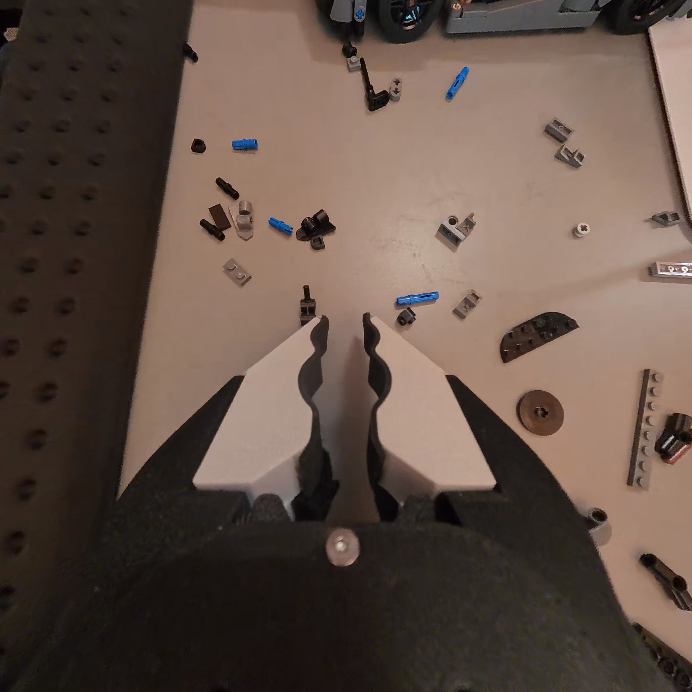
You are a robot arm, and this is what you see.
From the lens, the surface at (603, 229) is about 17.9 cm away.
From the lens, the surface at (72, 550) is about 13.2 cm away.
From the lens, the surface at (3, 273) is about 15.0 cm away.
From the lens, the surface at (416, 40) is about 20.6 cm away.
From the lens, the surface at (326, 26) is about 20.8 cm away.
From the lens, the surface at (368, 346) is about 12.5 cm away.
